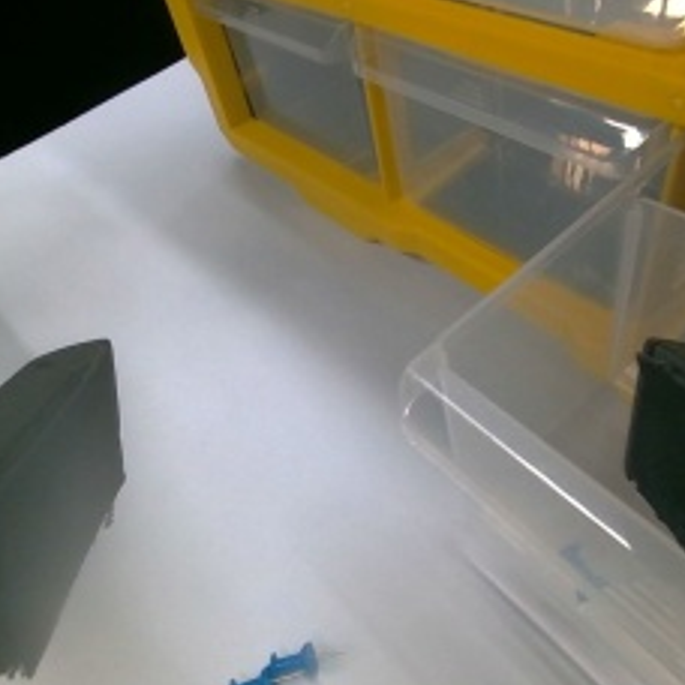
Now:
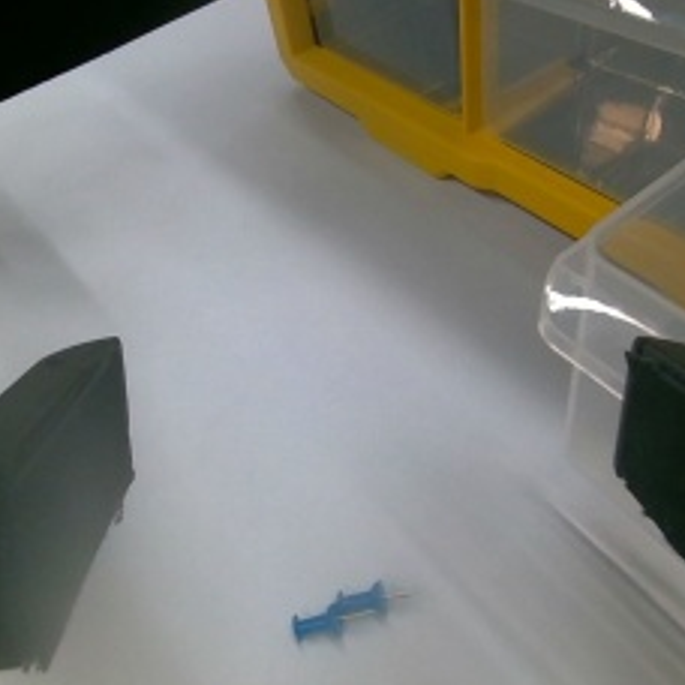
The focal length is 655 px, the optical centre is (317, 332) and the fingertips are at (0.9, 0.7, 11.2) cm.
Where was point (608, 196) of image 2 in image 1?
[513, 262]
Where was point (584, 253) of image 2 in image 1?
[433, 359]
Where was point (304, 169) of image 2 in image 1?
[245, 237]
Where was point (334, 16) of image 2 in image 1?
[266, 90]
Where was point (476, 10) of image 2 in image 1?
[380, 99]
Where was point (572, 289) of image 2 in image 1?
[425, 394]
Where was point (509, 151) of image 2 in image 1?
[426, 218]
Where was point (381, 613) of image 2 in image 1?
[311, 674]
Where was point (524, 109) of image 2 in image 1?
[440, 176]
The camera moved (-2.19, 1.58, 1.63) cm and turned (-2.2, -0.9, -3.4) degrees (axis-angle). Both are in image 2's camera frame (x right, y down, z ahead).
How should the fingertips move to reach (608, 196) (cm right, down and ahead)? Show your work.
In image 1: (513, 262)
Lens distortion: small
With the camera's turn undone = (513, 262) rotated by (2.2, 0.9, 3.4) degrees = (530, 248)
Parallax in x = 530 − 608 = -78 px
Pixels from centre = 530 − 317 = 213 px
Depth = (focal length × move right − pixels from centre × move ahead) ÷ parallax = (655 × (-2.19) − 213 × 1.63) ÷ (-78) = (-1434.45 − 347.19) ÷ (-78) = -1781.64 ÷ (-78) = 22.8 cm
Right of the camera = (x − centre x) × depth ÷ focal length = (608 − 317) × 22.8 ÷ 655 = 10.1 cm
Down from the camera = (y − centre y) × depth ÷ focal length = (196 − 332) × 22.8 ÷ 655 = -4.7 cm
From the fingertips = (right, down, depth) − fingertips = (10.1, -4.7, 22.8) − (0.9, 0.7, 11.2) = (9.2, -5.4, 11.6) cm
Between the fingers? no
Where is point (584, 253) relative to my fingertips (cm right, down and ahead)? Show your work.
In image 1: (433, 359)
Lens distortion: small
With the camera's turn undone = (433, 359) rotated by (2.2, 0.9, 3.4) degrees = (442, 341)
Parallax in x = 442 − 584 = -142 px
Pixels from centre = 442 − 317 = 125 px
Depth = (focal length × move right − pixels from centre × move ahead) ÷ parallax = (655 × (-2.19) − 125 × 1.63) ÷ (-142) = (-1434.45 − 203.75) ÷ (-142) = -1638.2 ÷ (-142) = 11.5 cm
Right of the camera = (x − centre x) × depth ÷ focal length = (584 − 317) × 11.5 ÷ 655 = 4.7 cm
Down from the camera = (y − centre y) × depth ÷ focal length = (253 − 332) × 11.5 ÷ 655 = -1.4 cm
From the fingertips = (right, down, depth) − fingertips = (4.7, -1.4, 11.5) − (0.9, 0.7, 11.2) = (3.8, -2.1, 0.3) cm
Between the fingers? no
